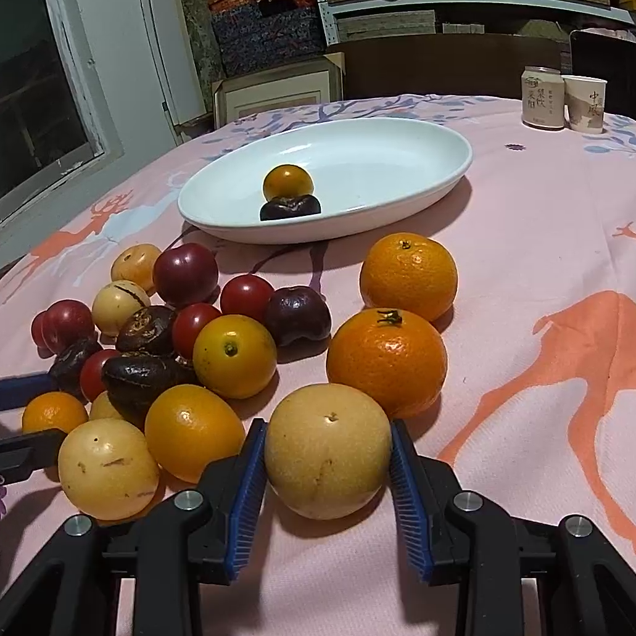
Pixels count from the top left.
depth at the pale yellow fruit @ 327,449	10 centimeters
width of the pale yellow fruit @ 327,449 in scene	4 centimeters
